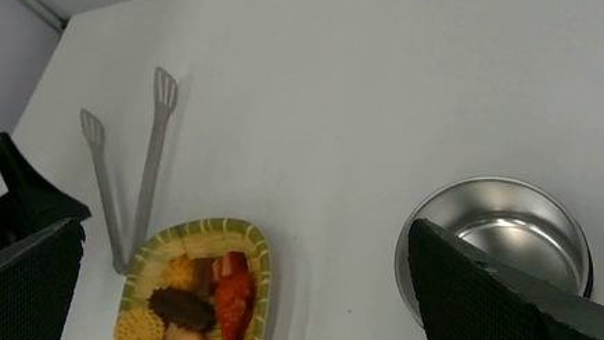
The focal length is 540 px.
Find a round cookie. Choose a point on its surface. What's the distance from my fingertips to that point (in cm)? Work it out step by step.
Where the fingertips would meet: pixel (241, 225), depth ≈ 14.9 cm
Round cookie: pixel (139, 330), depth ≈ 50.5 cm
Ahead = object depth - fingertip depth = 50.5 - 14.9 = 35.6 cm
Right of the fingertips ≈ -10.4 cm
Down from the fingertips ≈ 14.6 cm
Distance = √(ahead² + right² + down²) = √(35.6² + (-10.4)² + 14.6²) = 39.9 cm
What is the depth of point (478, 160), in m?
0.449
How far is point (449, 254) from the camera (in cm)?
12.0
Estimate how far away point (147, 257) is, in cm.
54.8
